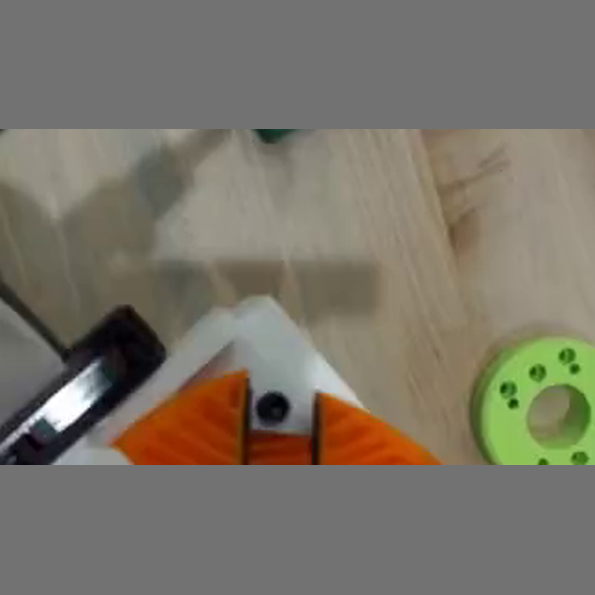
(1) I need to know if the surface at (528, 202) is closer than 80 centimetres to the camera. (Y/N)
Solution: Y
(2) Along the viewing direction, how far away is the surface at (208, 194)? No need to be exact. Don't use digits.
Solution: thirty-seven centimetres
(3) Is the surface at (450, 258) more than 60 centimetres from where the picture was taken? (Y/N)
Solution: N
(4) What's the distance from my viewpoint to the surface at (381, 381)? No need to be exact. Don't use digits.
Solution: thirty-nine centimetres
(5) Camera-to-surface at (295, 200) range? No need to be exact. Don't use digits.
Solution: thirty-eight centimetres
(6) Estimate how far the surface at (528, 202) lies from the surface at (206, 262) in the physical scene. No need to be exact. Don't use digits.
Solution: nineteen centimetres
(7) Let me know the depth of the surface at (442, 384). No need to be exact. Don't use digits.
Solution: forty centimetres
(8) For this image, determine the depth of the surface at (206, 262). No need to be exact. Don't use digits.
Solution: thirty-seven centimetres
